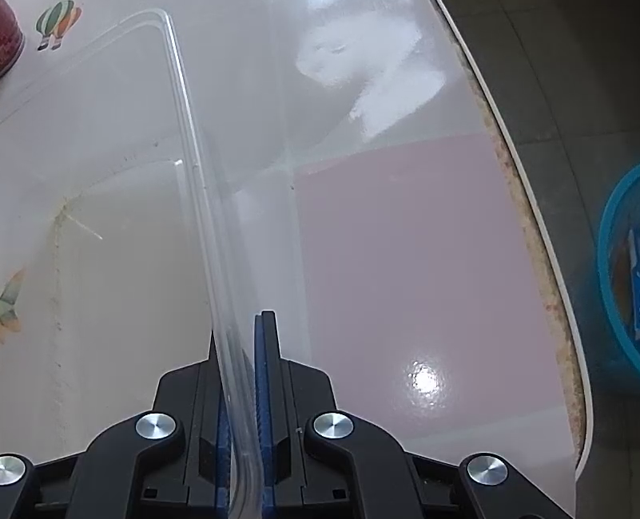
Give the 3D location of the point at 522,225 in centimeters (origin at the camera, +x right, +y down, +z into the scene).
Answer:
(6.4, -0.9, 14.5)

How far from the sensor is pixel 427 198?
6.06 inches

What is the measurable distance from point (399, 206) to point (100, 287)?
0.107m

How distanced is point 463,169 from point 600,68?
67.6 centimetres

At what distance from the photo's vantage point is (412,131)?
0.165 m

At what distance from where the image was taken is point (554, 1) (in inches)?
27.54

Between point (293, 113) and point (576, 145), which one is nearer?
point (293, 113)

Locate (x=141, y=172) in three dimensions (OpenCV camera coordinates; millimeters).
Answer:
(-68, -33, 177)

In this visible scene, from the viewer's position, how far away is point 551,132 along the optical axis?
2.004 feet

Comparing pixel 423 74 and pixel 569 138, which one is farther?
pixel 569 138

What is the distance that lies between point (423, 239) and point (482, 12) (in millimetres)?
729

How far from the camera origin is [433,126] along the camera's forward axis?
0.165m

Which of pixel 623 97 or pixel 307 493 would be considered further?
pixel 623 97

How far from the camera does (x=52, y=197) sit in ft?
0.587

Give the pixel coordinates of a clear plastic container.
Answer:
[188,131]

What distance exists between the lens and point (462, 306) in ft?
0.456

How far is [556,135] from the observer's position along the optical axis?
1.995ft

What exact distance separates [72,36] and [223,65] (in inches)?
4.50
